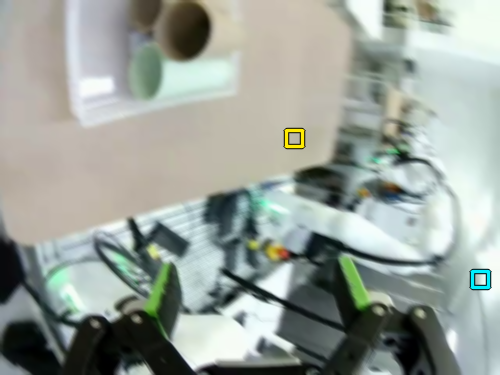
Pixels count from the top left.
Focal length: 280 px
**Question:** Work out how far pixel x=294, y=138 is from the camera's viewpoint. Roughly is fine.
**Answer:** About 0.9 m.

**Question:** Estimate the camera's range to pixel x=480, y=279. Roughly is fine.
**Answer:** About 2.8 m.

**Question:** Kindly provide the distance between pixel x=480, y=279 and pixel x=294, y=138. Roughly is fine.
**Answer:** About 3.9 m.

